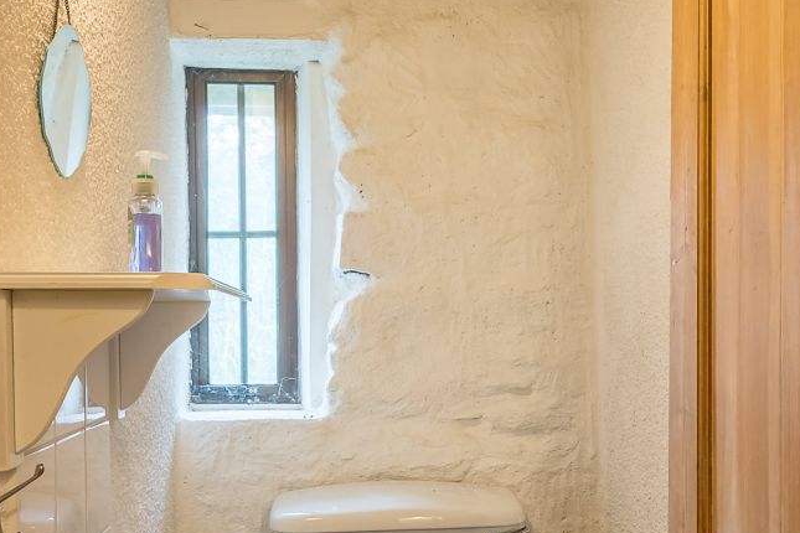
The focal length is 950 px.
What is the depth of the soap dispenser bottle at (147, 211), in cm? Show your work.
Edges: (146, 150), (145, 273)
True size ≈ 18.3 cm
Size in pixels = √((146 - 145)² + (273 - 150)²) = 123 px
Depth = focal length · true size / size in pixels = 950 · 18.3 / 123 = 141.3 cm
